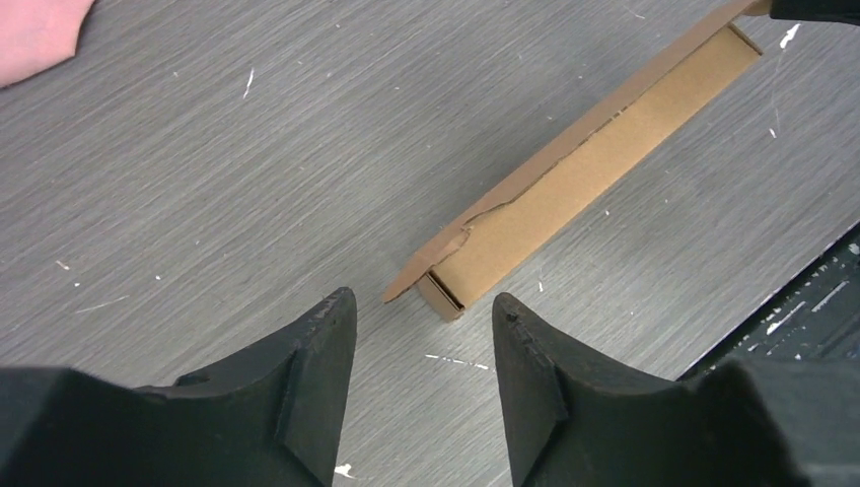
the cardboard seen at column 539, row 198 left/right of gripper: Right
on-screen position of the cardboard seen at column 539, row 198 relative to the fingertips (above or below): Above
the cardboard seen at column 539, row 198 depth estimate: 194 millimeters
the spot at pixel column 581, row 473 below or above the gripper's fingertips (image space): Below
